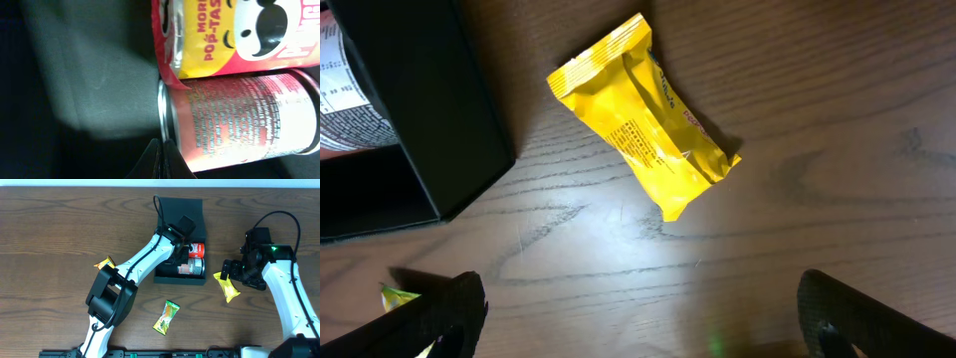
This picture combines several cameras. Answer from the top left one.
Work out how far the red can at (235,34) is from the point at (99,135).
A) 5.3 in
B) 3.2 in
A)
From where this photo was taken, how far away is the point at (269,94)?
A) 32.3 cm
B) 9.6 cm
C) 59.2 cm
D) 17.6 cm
B)
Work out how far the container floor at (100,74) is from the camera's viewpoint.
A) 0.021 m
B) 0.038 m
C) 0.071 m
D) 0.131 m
D)
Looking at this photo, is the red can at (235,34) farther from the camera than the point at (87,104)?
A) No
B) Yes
A)
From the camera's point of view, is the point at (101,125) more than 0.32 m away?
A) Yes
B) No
B)
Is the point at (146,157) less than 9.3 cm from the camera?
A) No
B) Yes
B)
